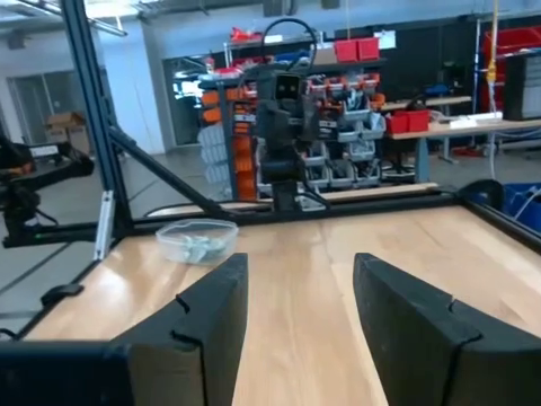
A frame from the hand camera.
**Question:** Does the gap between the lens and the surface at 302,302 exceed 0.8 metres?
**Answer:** no

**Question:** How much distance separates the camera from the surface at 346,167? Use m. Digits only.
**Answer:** 2.34

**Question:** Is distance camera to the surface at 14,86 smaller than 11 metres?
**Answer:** yes

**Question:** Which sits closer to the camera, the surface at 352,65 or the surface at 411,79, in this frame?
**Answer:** surface at 352,65

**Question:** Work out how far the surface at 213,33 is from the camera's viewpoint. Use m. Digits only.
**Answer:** 5.09

